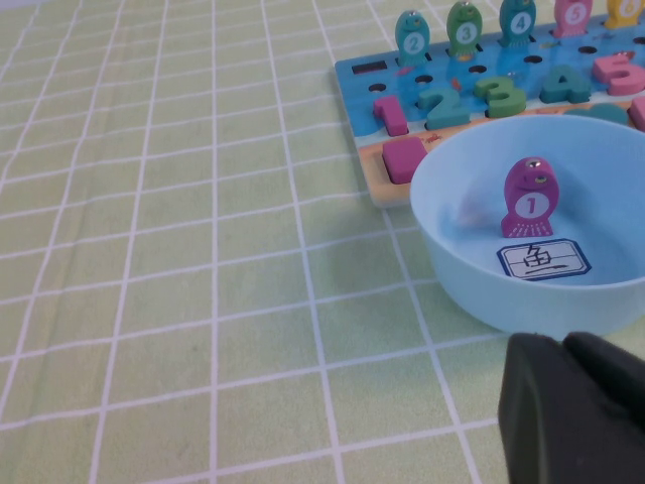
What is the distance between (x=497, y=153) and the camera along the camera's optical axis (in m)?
0.308

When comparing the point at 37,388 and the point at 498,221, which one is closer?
the point at 37,388

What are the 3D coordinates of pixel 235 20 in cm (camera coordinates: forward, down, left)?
(56.3, -20.8, 8.1)

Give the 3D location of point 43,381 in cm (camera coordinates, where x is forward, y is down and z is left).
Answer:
(27.9, 6.0, 12.7)

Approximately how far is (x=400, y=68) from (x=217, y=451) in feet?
1.009

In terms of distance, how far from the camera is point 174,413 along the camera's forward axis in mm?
258

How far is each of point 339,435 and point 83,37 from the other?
493 millimetres

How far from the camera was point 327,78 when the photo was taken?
1.505ft

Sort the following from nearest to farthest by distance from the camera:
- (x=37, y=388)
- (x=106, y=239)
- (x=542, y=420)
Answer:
(x=542, y=420) → (x=37, y=388) → (x=106, y=239)

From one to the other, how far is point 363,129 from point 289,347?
0.171 m

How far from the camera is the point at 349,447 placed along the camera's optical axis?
0.236 metres

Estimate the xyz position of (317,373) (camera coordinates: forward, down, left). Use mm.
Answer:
(263, 54, 3)

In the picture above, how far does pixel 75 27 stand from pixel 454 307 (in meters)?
0.502

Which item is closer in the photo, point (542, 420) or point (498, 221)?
point (542, 420)

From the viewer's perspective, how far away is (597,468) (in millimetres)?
67

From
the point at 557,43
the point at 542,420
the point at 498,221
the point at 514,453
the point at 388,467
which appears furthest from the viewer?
the point at 557,43

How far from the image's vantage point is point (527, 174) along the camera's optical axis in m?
0.284

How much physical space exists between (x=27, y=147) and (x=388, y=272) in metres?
0.291

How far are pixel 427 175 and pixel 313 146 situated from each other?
12.3cm

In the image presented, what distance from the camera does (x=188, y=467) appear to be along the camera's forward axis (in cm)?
23.9

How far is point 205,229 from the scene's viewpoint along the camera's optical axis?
345 mm

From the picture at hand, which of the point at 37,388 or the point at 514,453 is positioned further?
the point at 37,388

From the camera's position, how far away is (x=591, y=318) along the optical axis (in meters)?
0.231
